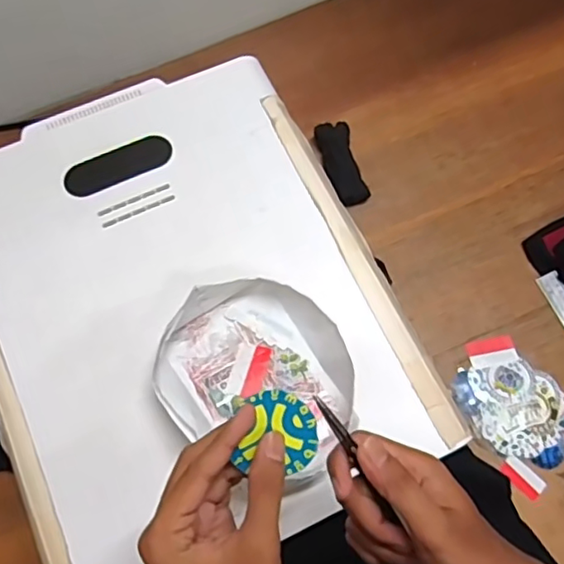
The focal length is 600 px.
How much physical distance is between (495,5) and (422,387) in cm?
72.5

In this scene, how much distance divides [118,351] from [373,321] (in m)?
0.26

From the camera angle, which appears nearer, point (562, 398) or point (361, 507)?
point (361, 507)

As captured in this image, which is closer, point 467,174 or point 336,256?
point 336,256

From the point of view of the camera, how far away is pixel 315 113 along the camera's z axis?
89.8 centimetres

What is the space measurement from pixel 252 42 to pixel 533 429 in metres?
0.70

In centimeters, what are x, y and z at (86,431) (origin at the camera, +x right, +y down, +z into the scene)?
(-18.9, 14.4, 57.4)

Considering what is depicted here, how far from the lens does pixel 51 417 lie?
57.0cm

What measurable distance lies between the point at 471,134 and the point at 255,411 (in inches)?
26.15

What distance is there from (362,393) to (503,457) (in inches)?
9.89

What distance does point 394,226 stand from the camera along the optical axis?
0.82 m

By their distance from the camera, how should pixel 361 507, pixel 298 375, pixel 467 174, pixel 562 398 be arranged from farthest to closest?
pixel 467 174 > pixel 562 398 > pixel 298 375 > pixel 361 507

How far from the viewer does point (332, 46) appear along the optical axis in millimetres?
978

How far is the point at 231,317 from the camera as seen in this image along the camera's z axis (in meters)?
0.59

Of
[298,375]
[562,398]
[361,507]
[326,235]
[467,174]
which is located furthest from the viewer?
[467,174]

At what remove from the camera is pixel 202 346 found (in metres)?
0.58

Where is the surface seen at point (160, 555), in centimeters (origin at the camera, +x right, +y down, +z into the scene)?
(-6.7, 15.1, 33.0)

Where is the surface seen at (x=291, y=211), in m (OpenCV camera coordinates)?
(0.010, -0.076, 0.637)

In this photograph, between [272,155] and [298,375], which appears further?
[272,155]

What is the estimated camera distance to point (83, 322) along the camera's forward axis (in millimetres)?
607

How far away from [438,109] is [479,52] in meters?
0.15

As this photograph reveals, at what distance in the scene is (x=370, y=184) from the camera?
2.745 ft

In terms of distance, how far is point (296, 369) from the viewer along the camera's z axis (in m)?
0.57
